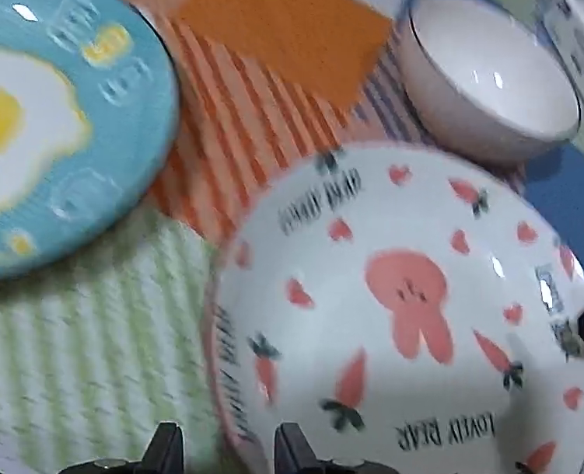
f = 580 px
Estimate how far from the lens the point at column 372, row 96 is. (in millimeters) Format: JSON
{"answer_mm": 355}
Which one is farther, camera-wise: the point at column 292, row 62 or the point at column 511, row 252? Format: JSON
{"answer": "point at column 292, row 62"}
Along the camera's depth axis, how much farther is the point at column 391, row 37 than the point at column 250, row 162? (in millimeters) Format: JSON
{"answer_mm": 102}
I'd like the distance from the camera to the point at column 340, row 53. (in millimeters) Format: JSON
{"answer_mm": 368}
